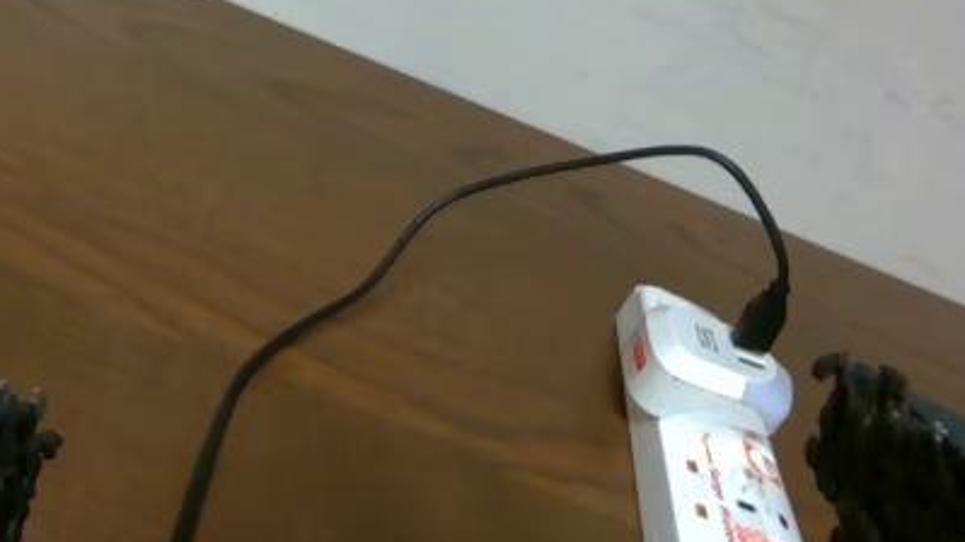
### Left/right offset of the white adapter with respect to the end effector in centimeters?
13.0cm right

### How far ahead of your fingertips is the white adapter, counting only the way the gripper faces in centimeters?
~19.5cm

